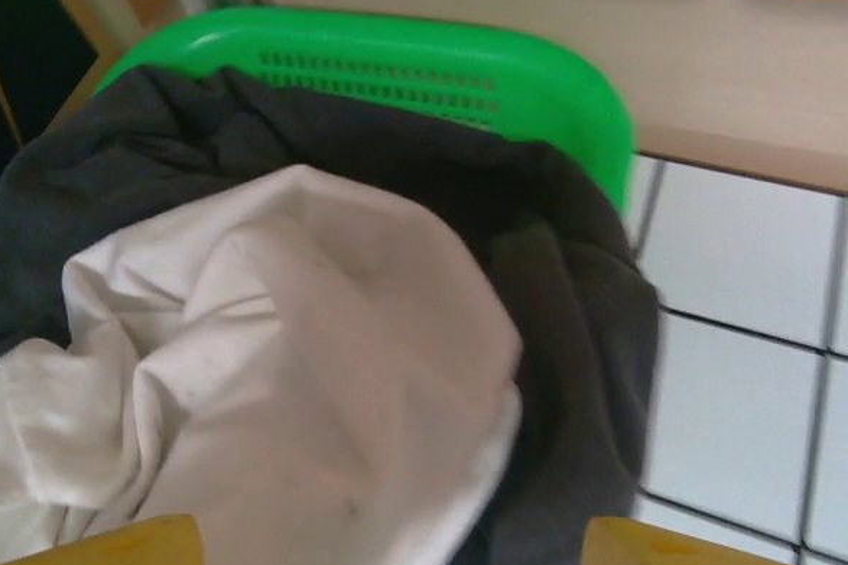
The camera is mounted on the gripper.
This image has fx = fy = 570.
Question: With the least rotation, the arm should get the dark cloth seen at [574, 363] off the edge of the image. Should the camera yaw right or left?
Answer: left

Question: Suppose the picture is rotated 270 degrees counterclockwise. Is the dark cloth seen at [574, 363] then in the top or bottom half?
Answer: bottom

